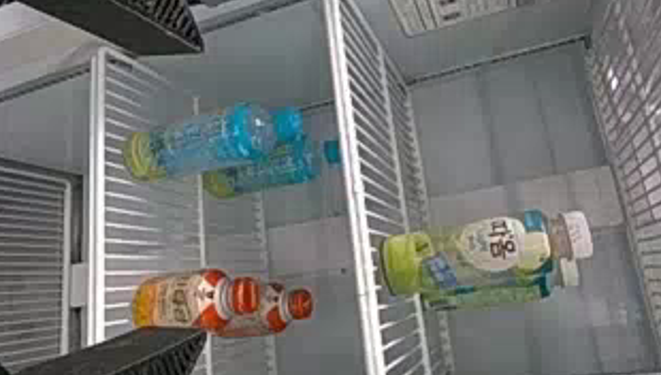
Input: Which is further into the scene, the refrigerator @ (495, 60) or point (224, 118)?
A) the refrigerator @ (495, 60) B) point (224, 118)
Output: A
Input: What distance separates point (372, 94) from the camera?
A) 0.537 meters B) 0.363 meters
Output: A
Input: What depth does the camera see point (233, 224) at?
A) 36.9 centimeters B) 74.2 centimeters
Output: B
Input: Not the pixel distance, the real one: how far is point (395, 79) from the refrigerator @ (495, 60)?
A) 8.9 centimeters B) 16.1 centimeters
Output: B
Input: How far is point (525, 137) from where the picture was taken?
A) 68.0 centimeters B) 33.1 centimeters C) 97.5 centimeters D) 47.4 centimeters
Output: A
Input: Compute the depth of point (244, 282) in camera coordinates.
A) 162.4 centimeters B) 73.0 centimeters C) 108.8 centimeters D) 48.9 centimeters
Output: D
